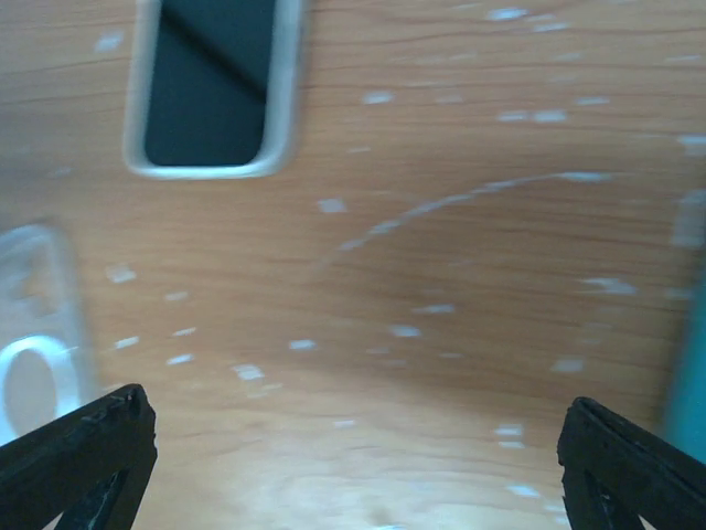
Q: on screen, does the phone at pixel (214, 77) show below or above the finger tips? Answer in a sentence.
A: In the photo, the phone at pixel (214, 77) is above the finger tips.
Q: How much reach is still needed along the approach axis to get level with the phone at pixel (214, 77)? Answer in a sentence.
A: The along-axis distance from the fingertips to the phone at pixel (214, 77) works out to 12.7 cm.
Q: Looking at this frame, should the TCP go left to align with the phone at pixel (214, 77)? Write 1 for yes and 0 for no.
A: 1
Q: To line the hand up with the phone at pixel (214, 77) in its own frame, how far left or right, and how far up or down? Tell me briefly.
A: The gripper should go 6.2 cm left and 5.8 cm up.
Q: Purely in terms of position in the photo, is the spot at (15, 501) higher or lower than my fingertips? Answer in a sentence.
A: In the photo, the spot at (15, 501) appears lower than the fingertips.
